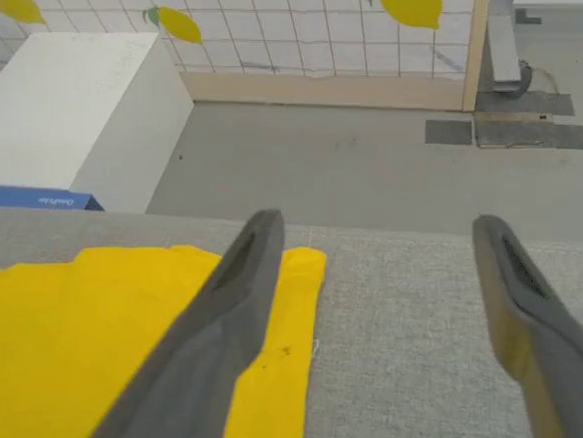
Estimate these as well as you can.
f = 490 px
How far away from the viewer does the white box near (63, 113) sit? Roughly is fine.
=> 69 cm.
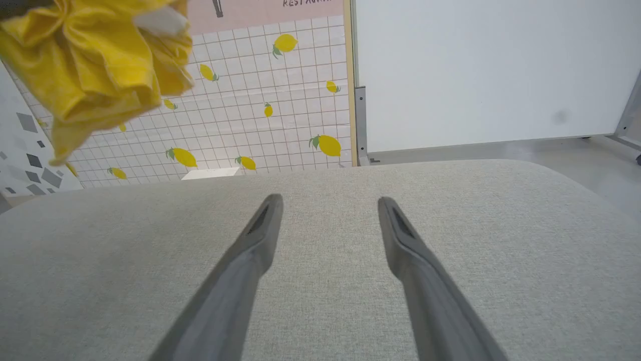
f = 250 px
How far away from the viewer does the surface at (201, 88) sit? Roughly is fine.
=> 87 cm.
